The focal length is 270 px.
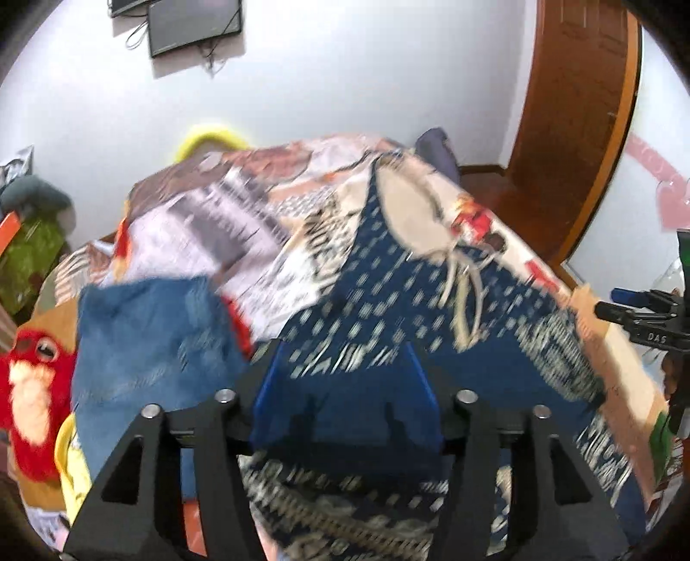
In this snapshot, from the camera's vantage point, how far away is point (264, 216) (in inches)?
17.50

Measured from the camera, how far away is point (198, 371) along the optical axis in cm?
19.4

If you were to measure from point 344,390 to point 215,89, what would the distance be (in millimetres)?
1245

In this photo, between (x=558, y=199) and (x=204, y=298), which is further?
(x=558, y=199)

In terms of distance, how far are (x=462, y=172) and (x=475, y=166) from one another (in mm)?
171

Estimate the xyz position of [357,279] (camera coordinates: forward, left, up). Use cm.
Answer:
(30.9, -1.3, -0.2)

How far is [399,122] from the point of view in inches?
51.19

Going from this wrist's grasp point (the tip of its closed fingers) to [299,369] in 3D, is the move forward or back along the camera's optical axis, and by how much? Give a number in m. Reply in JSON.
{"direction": "forward", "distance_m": 0.117}

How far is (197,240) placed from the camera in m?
0.368

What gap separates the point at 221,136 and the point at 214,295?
1093mm

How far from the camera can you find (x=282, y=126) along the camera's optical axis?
43.14 inches

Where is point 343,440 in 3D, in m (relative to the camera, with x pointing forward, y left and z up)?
(0.186, 0.003, -0.132)

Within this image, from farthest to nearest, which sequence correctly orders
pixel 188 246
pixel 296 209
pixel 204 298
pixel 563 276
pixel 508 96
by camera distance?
1. pixel 508 96
2. pixel 563 276
3. pixel 296 209
4. pixel 188 246
5. pixel 204 298

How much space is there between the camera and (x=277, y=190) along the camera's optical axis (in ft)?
1.633

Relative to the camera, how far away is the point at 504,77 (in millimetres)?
1222

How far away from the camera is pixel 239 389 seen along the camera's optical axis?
0.078 metres

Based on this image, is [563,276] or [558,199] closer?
[563,276]

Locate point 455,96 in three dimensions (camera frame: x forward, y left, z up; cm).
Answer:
(126.3, -68.3, 113.6)

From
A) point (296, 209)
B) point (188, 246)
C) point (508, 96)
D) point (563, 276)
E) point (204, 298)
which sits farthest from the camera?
point (508, 96)

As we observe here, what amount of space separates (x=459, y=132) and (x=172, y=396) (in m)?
1.932

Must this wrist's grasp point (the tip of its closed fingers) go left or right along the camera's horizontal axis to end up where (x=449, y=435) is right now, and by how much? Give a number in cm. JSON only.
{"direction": "right", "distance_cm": 2.9}

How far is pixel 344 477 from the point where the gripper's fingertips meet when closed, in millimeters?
130

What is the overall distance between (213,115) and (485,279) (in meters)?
1.229

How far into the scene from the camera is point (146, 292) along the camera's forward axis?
0.236m

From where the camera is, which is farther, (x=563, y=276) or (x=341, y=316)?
(x=563, y=276)

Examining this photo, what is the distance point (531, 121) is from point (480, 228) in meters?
1.751

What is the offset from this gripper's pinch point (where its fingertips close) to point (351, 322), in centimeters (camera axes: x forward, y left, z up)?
(15.1, -0.6, -1.2)
